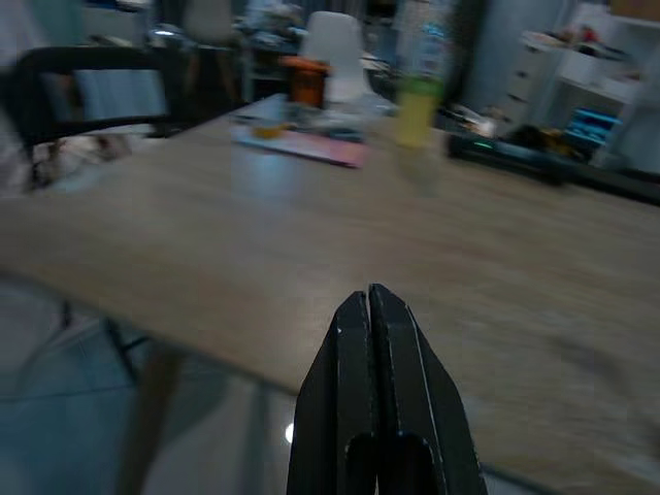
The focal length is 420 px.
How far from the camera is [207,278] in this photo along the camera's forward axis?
0.298 m

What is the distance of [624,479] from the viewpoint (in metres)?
0.215

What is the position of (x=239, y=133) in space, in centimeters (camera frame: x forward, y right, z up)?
(55.0, -12.3, 14.8)

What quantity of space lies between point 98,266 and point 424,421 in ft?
0.939

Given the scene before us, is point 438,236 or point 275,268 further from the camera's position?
point 438,236

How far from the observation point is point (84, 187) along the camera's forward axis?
0.387m

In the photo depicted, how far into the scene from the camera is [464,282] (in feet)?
1.123

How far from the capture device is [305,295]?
0.976ft

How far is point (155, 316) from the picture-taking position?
0.852 ft

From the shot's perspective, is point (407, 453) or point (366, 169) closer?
point (407, 453)

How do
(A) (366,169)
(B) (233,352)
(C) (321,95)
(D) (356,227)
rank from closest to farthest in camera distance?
(B) (233,352)
(D) (356,227)
(A) (366,169)
(C) (321,95)

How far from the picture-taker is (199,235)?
34.4 centimetres

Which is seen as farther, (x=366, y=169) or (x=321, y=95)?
(x=321, y=95)

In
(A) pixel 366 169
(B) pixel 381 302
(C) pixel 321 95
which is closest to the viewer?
(B) pixel 381 302

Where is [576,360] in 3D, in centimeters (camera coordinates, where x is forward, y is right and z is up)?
(28.2, 16.2, -7.6)

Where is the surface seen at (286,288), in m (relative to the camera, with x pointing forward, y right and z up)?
(0.301, -0.034, -0.029)

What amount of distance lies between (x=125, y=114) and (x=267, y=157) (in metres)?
0.514

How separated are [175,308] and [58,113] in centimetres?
72.8

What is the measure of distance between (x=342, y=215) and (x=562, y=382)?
0.752 feet

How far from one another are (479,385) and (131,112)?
0.860 metres

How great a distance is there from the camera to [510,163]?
0.592 m

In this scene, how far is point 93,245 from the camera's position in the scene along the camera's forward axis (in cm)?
31.2

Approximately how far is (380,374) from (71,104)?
0.928 m
